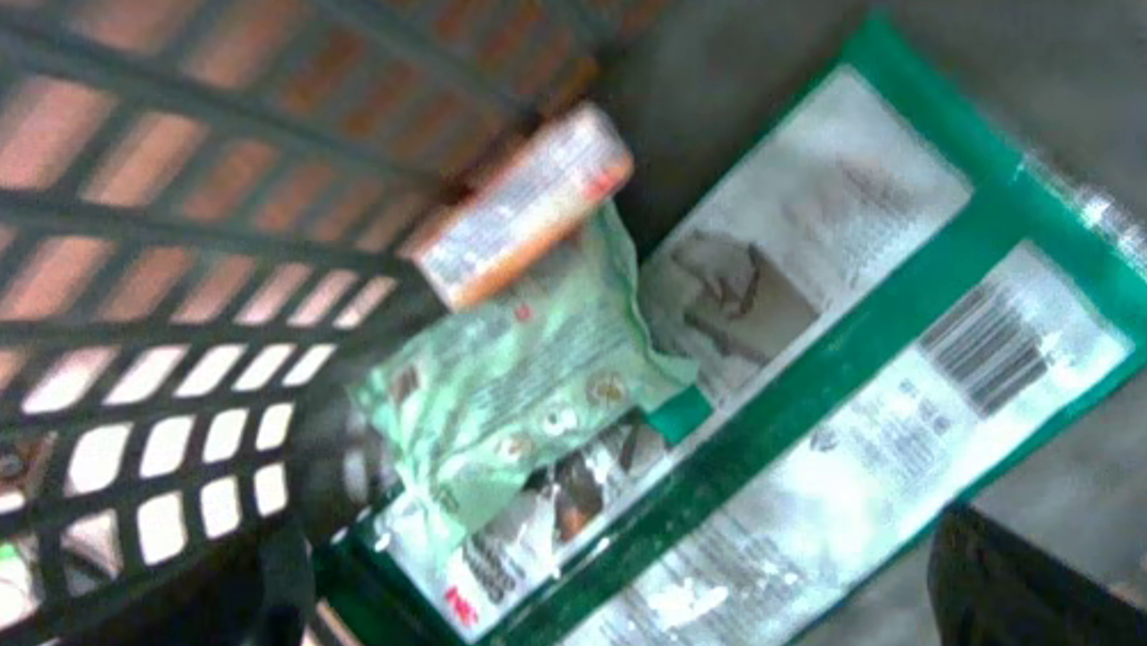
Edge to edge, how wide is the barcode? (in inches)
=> 1.3 inches
